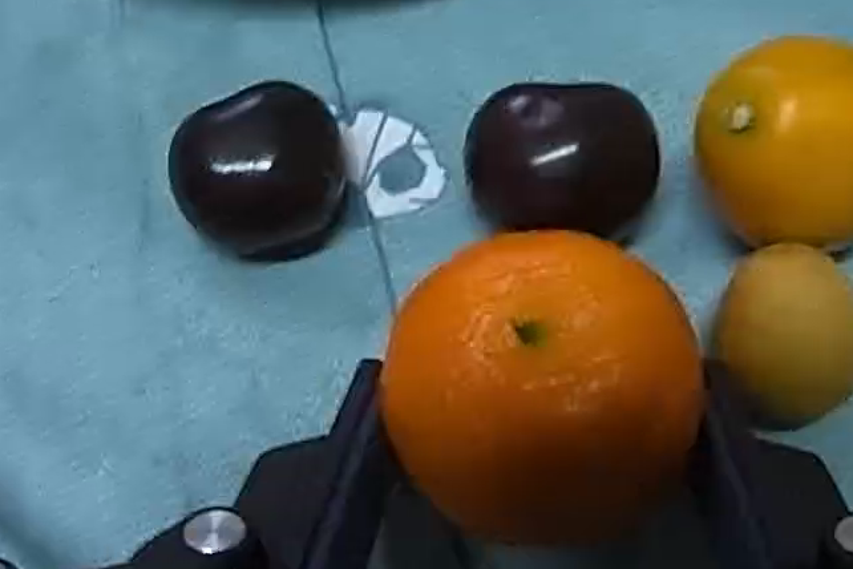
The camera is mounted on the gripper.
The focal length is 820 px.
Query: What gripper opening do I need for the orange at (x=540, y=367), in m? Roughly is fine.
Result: 0.04 m.
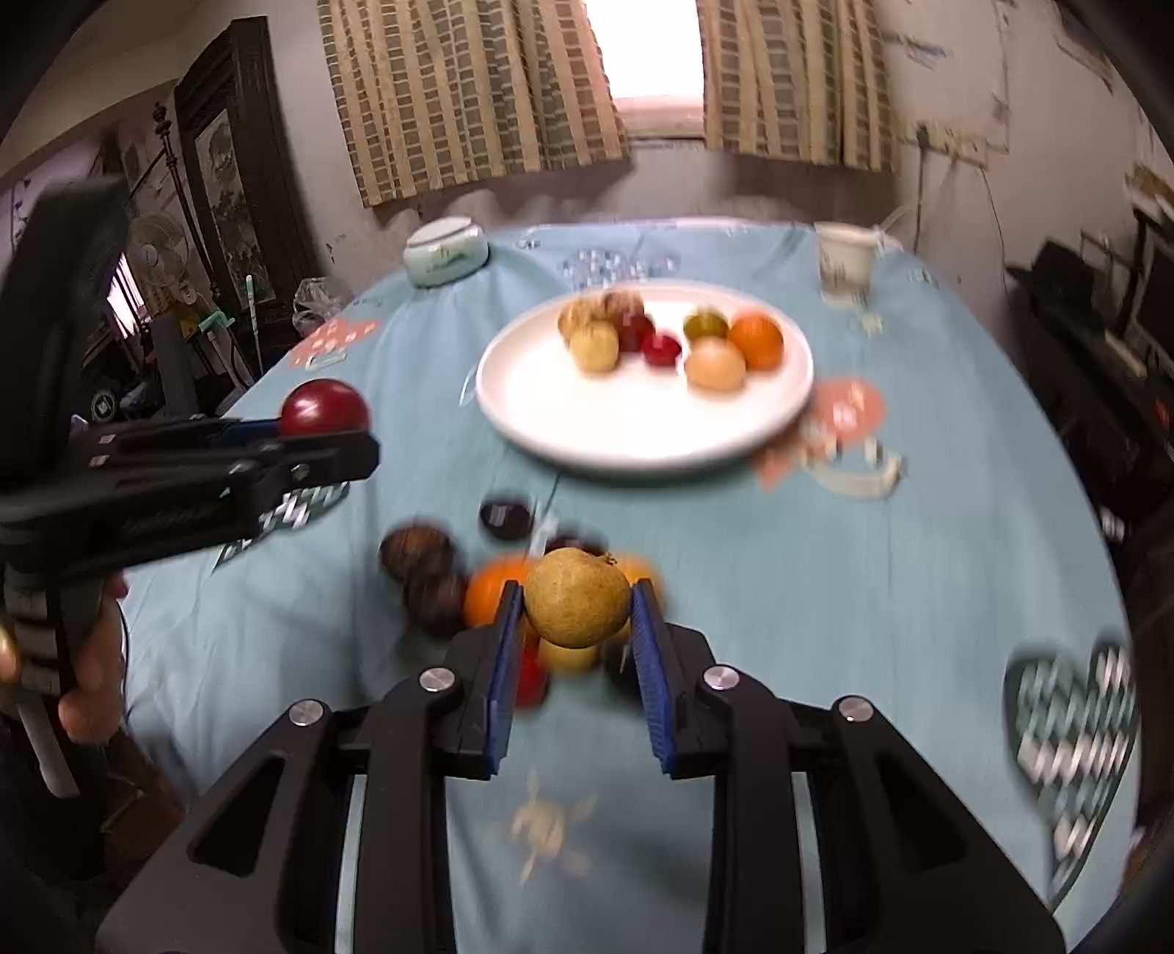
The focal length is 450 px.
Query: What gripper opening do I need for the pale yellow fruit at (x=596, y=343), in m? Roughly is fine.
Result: 0.04 m.
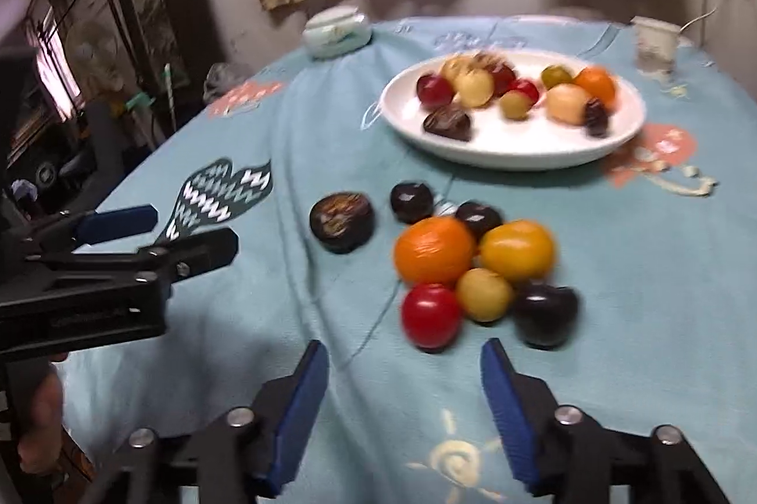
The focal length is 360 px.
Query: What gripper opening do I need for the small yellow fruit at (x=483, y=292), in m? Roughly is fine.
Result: 0.03 m.
